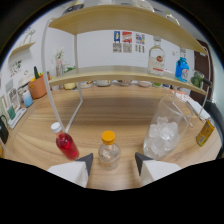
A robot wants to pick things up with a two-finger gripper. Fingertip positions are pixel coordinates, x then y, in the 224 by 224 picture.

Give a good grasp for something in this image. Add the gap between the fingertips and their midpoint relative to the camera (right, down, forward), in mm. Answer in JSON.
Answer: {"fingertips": [[90, 149], [128, 145]], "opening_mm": 59, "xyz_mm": [-3, 55, 128]}

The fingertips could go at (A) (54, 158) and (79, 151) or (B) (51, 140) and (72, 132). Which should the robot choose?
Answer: B

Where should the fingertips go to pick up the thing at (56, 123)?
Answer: [[49, 142], [75, 133]]

